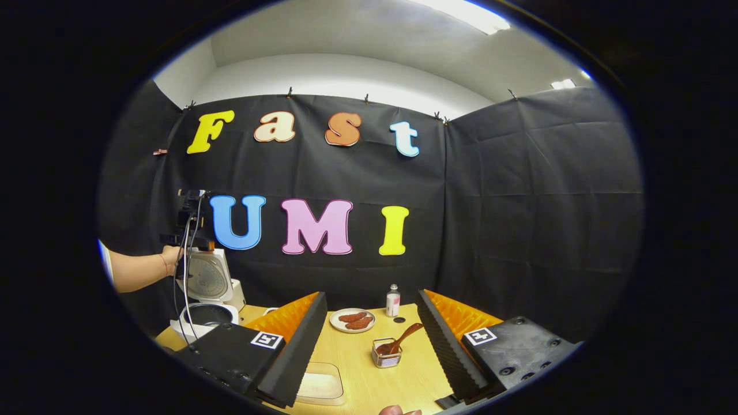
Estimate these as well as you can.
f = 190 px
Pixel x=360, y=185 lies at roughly 38.4 inches from the camera.
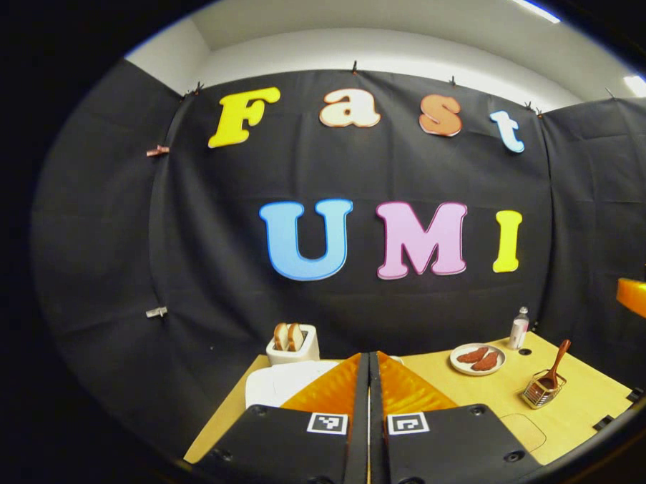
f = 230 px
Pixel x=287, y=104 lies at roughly 30.8 inches from the camera.
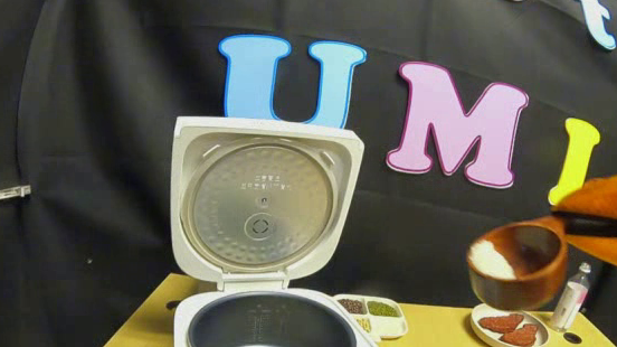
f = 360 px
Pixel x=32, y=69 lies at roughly 26.3 inches from the camera.
